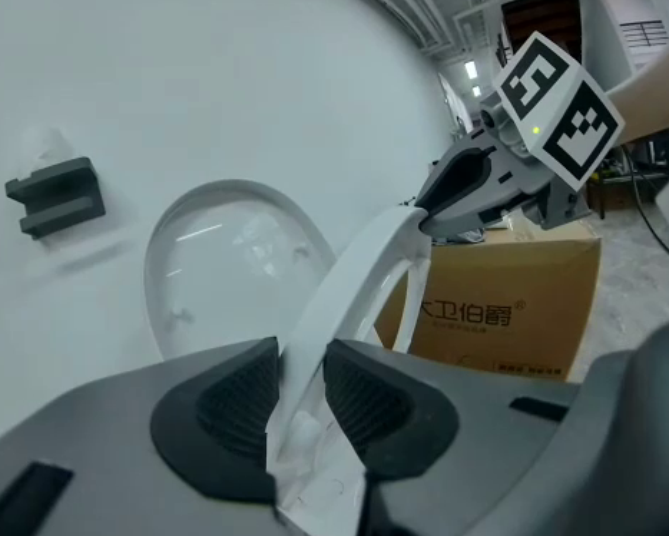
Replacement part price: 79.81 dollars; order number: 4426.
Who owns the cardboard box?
Can't tell from the photo.
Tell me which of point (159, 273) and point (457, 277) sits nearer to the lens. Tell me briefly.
Point (159, 273), I think.
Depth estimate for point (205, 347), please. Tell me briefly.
29.1 cm, roughly.
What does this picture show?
It shows your gripper's jaws around a curved white object, with another gripper touching its far end and a cardboard box behind.
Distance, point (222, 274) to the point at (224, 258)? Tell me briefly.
roughly 2.7 cm
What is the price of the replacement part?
The replacement part costs 79.81 dollars.
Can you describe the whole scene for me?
Your grey gripper with black ridged pads is at a curved white piece in front of a large white surface, where there is a glossy white oval and a small dark fixture. A second gripper carrying a cube with black-and-white markers reaches in from the upper right. Behind it are a brown cardboard box with printed lettering and an indoor room with ceiling lights.
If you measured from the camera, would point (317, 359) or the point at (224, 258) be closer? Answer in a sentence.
That would be point (317, 359).
